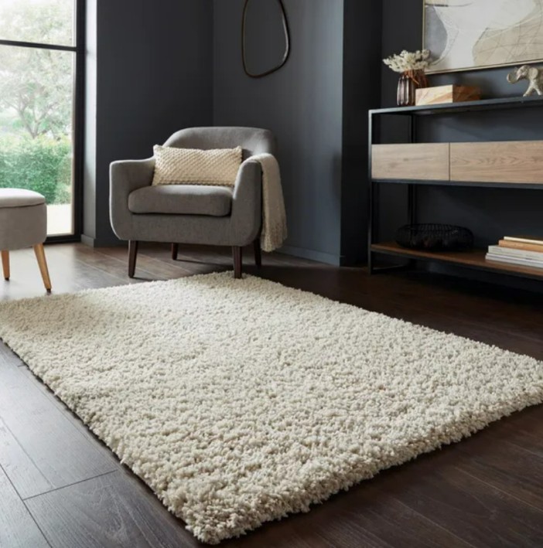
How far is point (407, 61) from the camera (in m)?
3.37
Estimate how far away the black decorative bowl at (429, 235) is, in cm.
322.7
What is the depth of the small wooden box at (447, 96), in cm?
315.2
